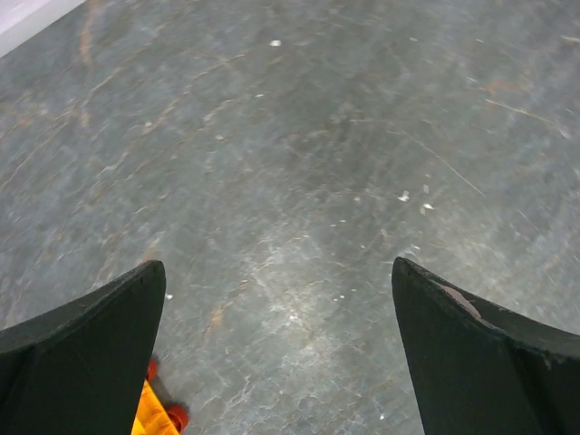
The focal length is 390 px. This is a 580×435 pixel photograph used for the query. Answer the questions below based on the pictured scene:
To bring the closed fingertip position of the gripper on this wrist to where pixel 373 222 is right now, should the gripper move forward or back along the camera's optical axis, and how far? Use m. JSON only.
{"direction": "forward", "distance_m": 0.249}

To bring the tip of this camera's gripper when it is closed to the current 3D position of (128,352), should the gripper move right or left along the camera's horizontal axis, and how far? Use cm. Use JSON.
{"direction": "left", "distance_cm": 4.2}

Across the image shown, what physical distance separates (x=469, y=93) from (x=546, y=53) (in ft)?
0.256

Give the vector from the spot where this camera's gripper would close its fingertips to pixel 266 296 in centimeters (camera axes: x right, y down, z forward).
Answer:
(-1.9, 6.4, 26.2)

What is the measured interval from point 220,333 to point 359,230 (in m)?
0.183

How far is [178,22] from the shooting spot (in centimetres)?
40.7

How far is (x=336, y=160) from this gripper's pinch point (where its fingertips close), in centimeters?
26.6

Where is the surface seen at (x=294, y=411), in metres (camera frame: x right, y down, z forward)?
(0.005, 0.206, 0.414)

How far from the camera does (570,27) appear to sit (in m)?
0.372

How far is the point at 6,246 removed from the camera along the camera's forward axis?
1.428 ft

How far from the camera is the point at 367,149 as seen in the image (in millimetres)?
395

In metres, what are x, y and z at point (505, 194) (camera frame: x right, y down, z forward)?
(0.208, -0.022, 0.382)

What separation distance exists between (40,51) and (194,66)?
0.177 m

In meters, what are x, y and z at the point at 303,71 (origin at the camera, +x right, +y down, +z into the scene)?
(0.013, -0.148, 0.397)

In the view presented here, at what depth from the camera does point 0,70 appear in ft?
1.402

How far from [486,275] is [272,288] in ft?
0.701

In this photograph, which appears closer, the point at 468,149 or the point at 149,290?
the point at 149,290

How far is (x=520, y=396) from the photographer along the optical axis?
69 millimetres

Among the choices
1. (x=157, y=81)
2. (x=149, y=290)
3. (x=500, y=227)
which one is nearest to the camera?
(x=149, y=290)

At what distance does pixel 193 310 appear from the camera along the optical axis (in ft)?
1.375

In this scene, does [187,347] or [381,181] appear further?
[187,347]

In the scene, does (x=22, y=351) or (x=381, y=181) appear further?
(x=381, y=181)

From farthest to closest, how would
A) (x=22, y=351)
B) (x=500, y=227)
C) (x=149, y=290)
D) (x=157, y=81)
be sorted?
(x=157, y=81), (x=500, y=227), (x=149, y=290), (x=22, y=351)

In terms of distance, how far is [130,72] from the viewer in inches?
16.30

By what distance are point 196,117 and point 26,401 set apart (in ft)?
1.223

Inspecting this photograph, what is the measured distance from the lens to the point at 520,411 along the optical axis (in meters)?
0.069

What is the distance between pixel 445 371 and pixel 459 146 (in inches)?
12.97
